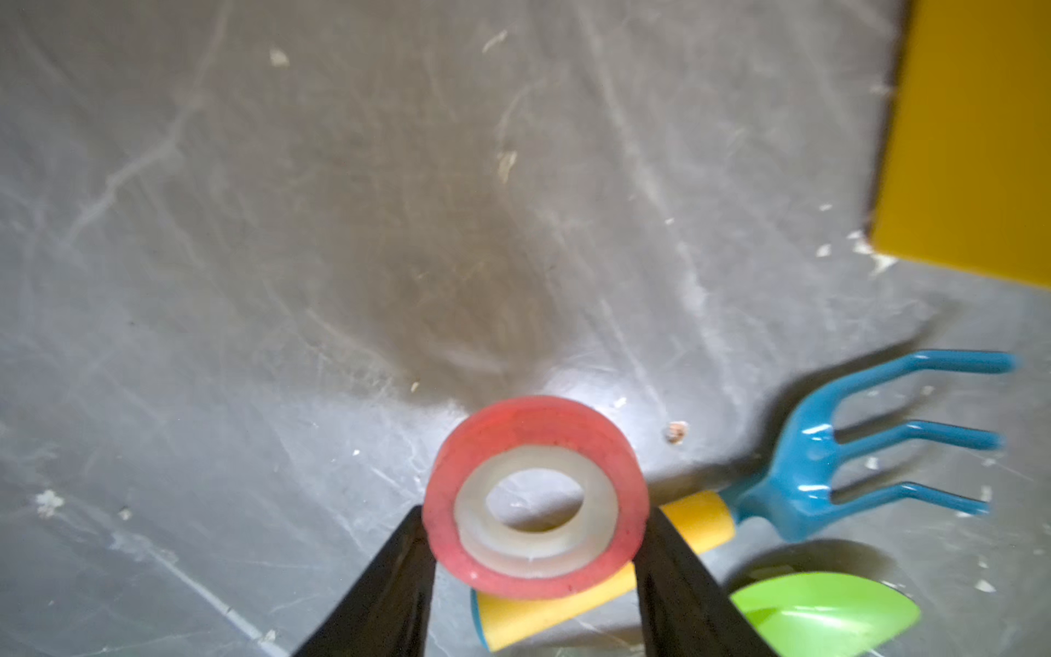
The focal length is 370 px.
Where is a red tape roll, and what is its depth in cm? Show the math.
Location: (538, 422)
Endpoints: (426, 529), (639, 468)
Span in the image = √((639 − 426)² + (529 − 468)²) = 222 px
Actual span ≈ 5.2 cm
Depth = focal length × actual span ÷ span in the image = 370 × 5.2 ÷ 222 = 8.7 cm
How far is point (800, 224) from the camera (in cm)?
13.0
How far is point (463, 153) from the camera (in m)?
0.11
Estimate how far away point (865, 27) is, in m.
0.11
